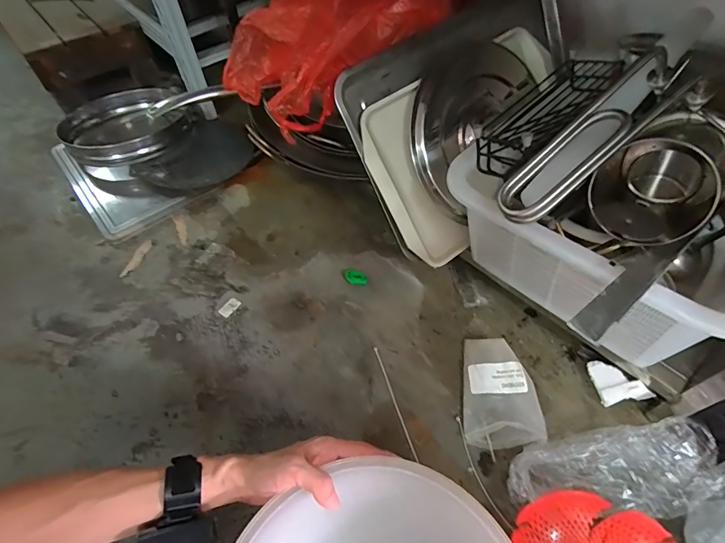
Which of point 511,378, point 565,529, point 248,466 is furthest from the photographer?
point 511,378

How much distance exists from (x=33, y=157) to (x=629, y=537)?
1.40 m

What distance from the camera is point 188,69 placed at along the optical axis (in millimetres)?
1031

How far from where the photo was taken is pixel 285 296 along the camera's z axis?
76.0cm

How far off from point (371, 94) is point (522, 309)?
0.47 m

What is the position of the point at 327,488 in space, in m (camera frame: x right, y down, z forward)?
(-0.035, 0.218, 0.394)

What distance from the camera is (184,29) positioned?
95.9 cm

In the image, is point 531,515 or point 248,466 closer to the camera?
point 248,466

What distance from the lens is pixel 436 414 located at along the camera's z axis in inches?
24.46

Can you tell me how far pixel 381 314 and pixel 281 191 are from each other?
0.40 meters

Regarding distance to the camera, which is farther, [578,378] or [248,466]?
[578,378]

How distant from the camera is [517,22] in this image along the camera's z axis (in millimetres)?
742

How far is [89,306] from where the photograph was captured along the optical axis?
738mm

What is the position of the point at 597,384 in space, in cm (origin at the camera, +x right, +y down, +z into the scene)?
(36.9, 17.8, 62.8)

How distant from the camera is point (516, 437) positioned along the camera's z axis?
1.892 ft

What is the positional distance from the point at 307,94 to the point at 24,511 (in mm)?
671

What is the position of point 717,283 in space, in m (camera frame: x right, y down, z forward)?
(0.544, 0.020, 0.620)

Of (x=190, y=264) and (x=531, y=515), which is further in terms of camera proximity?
(x=190, y=264)

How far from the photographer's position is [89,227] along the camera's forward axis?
34.14 inches

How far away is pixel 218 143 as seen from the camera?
3.519 ft

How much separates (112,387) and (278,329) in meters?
0.28

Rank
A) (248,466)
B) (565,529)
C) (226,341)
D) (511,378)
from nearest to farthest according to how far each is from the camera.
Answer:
1. (248,466)
2. (565,529)
3. (511,378)
4. (226,341)

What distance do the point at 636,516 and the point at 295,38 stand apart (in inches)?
32.12
